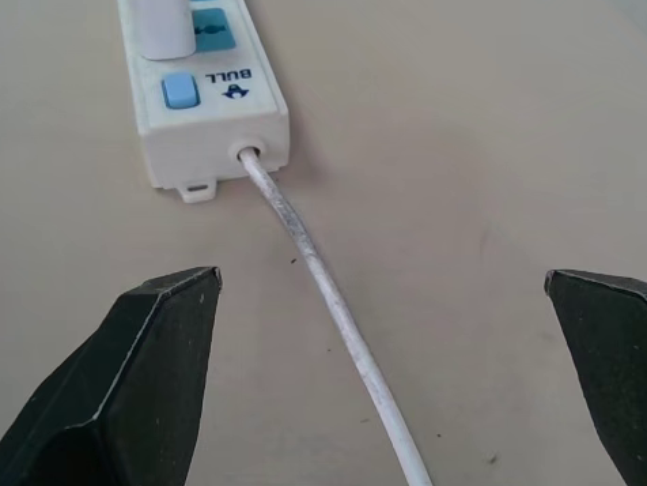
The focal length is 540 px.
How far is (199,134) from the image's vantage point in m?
0.201

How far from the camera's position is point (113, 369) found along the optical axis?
2.51 inches

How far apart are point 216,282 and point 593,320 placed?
0.067 metres

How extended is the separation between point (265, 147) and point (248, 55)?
43 millimetres

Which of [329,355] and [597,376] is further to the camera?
[329,355]

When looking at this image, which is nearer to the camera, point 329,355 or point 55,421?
point 55,421

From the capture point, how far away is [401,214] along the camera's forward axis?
22.1 centimetres

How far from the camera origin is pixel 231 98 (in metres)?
0.206

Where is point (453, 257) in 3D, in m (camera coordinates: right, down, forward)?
(0.051, 0.006, 0.208)

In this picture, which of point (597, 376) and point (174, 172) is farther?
point (174, 172)

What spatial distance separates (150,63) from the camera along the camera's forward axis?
0.214 meters

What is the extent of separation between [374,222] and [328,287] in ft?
0.160

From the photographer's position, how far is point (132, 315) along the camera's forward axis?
0.072 metres

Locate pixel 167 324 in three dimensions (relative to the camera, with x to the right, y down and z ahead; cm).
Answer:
(-2.2, 1.1, 7.6)

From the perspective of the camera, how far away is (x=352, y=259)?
0.667 feet

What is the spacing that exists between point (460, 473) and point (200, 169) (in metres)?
0.142

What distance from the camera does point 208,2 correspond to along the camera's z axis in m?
0.244
